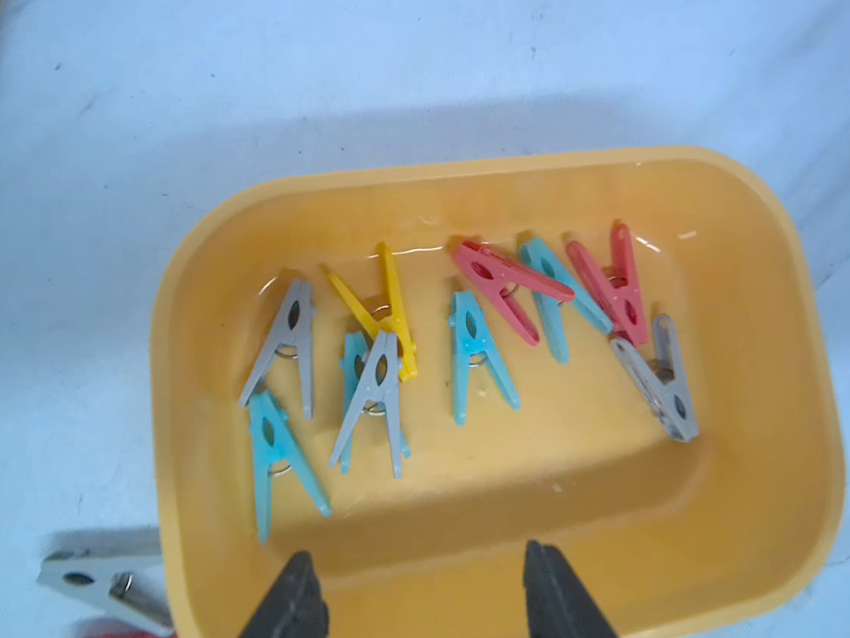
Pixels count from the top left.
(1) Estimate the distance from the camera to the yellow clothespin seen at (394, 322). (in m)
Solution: 0.219 metres
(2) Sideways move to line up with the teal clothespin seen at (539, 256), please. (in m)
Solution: right: 0.063 metres
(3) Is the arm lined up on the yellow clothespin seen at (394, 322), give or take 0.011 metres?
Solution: no
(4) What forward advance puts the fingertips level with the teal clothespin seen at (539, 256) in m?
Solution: 0.154 metres
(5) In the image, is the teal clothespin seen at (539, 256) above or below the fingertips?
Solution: above
